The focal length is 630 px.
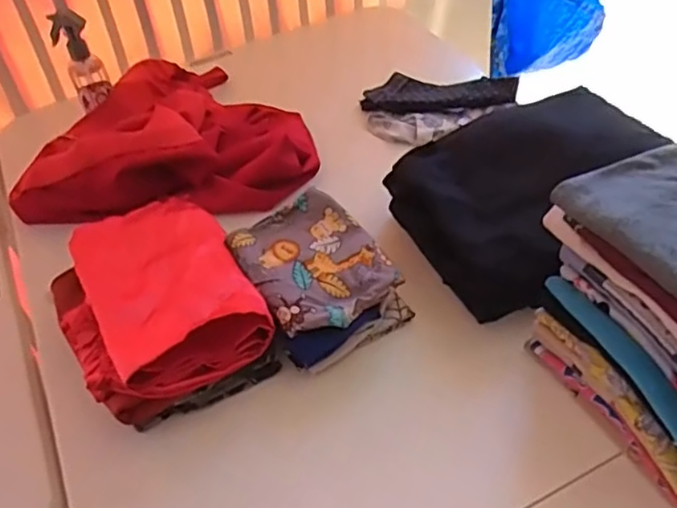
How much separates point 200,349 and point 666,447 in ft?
1.358

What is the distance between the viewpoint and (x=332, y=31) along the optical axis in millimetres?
1237

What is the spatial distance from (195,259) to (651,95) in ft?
6.046

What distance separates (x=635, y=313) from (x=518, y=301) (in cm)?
16.6

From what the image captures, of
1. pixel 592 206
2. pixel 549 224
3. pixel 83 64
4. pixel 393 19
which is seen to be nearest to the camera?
pixel 592 206

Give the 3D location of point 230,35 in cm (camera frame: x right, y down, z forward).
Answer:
(-19.6, -39.7, 114.2)

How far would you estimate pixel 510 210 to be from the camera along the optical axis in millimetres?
680

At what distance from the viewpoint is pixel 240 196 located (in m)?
0.826

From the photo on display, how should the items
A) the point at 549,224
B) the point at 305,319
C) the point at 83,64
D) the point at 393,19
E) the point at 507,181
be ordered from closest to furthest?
the point at 549,224 → the point at 305,319 → the point at 507,181 → the point at 83,64 → the point at 393,19

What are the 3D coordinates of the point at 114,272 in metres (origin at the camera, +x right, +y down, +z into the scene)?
(-0.239, 0.020, 0.667)

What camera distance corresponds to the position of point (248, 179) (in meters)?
0.825

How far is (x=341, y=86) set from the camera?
130.4 centimetres

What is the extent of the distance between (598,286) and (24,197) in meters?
0.684

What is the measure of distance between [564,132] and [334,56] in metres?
0.629

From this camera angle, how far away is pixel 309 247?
697 millimetres

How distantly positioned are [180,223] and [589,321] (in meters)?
0.446

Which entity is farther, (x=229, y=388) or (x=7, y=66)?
(x=7, y=66)

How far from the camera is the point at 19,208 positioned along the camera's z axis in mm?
814

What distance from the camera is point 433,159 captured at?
760 millimetres

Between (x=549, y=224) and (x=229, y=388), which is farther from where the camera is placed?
(x=229, y=388)

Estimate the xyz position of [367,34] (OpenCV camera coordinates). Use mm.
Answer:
(59, -444, 1273)

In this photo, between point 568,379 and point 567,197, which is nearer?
point 567,197

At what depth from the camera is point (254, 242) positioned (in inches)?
27.98
